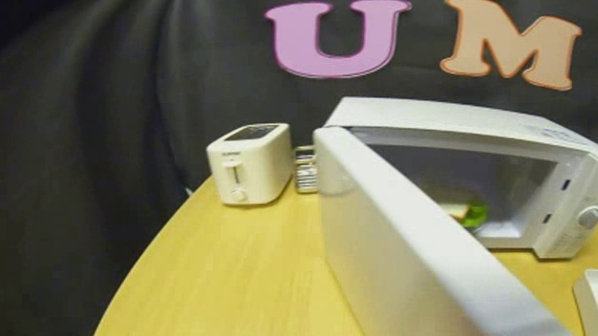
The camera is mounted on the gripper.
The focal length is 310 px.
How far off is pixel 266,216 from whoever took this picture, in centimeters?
It's roughly 57.3 cm from the lens.

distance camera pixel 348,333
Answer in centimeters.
Maybe 30.5 cm.

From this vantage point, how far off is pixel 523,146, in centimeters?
Around 27.5 cm.

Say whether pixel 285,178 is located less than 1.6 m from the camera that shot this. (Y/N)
Y.

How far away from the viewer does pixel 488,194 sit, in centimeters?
46.0 cm.

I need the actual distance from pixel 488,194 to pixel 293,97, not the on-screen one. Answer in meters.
Close to 0.497 m.

